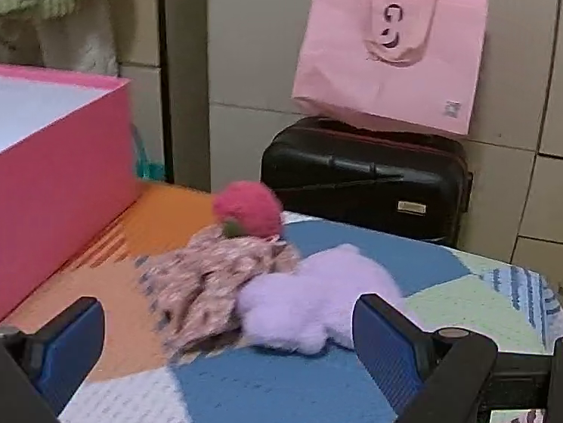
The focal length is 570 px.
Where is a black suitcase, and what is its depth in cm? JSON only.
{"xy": [392, 184], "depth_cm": 88.8}
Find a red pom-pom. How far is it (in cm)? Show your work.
Location: (245, 207)
Endpoints: (213, 209), (282, 209)
Size in pixels = 282 - 213 = 69 px
True size ≈ 4.9 cm
Distance from the camera = focal length · true size / size in pixels = 570 · 4.9 / 69 = 40.5 cm
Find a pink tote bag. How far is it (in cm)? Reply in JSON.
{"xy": [392, 51], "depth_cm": 91.1}
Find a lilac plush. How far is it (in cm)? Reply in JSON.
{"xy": [295, 310], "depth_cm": 31.5}
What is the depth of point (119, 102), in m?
0.447
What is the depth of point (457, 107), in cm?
86.3
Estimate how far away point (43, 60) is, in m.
1.471
